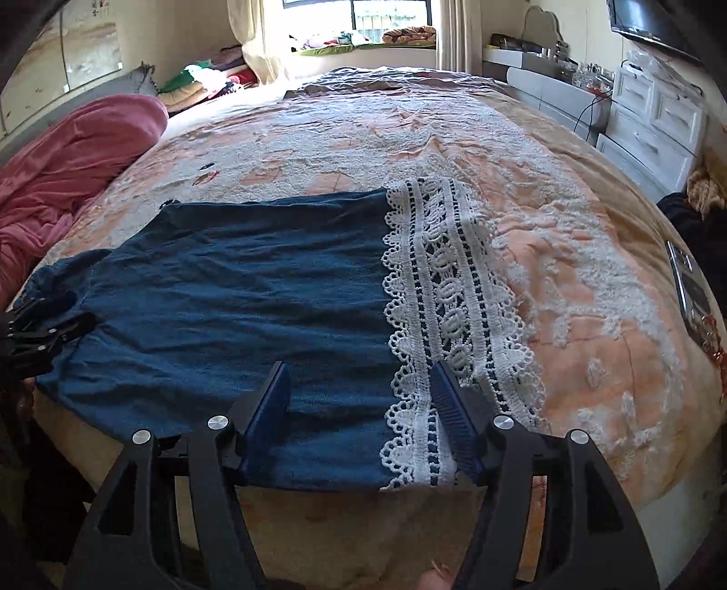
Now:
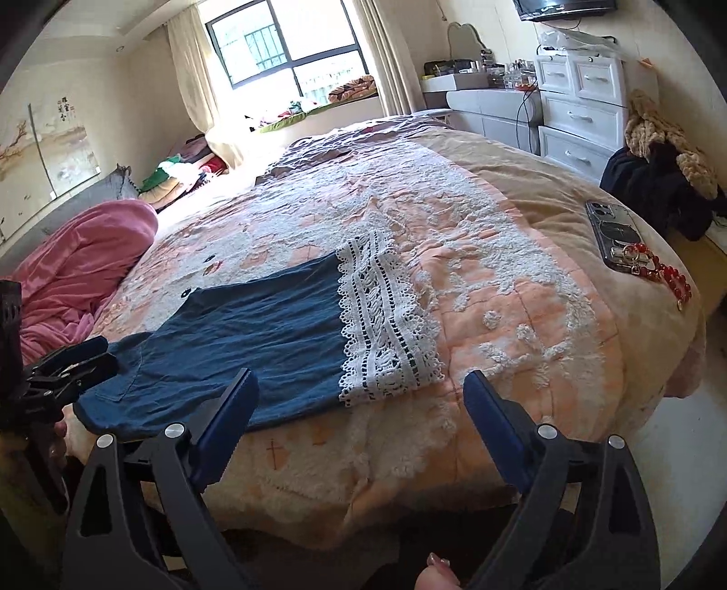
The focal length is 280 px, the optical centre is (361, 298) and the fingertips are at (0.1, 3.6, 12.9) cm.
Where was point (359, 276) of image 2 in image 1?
[425, 247]
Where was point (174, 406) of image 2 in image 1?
[104, 383]
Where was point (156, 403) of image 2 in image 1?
[85, 366]
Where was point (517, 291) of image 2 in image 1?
[625, 338]
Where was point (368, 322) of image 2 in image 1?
[437, 346]
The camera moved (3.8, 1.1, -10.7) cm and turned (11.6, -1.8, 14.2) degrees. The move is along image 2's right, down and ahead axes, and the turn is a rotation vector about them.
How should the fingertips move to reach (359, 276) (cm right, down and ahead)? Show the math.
In image 1: (425, 247)
Lens distortion: small
Without the rotation = (425, 247) rotated by (-11.6, 1.8, -14.2) degrees = (425, 289)
Shift in x = 425 - 359 = 66 px
Pixels from centre = 425 - 361 = 64 px
Depth = (focal length * move right - pixels from centre * move ahead) / shift = (280 * 3.8 - 64 * (-10.7)) / 66 = (1064 - (-684.8)) / 66 = 1748.8 / 66 = 26.5 cm
Right of the camera = (x - centre x) * depth / focal length = (359 - 361) * 26.5 / 280 = -0.2 cm
Down from the camera = (y - centre y) * depth / focal length = (276 - 298) * 26.5 / 280 = -2.1 cm
From the fingertips = (right, down, depth) - fingertips = (-0.2, -2.1, 26.5) - (0.1, 3.6, 12.9) = (-0.3, -5.7, 13.6) cm
Between the fingers? no
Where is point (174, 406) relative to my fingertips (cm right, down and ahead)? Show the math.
In image 1: (104, 383)
Lens distortion: too large to triangulate
Depth: about 21.1 cm
Right of the camera: about -18.1 cm
Down from the camera: about 10.5 cm
From the fingertips = (right, down, depth) - fingertips = (-18.1, 10.5, 21.1) - (0.1, 3.6, 12.9) = (-18.2, 6.9, 8.2) cm
Between the fingers? no
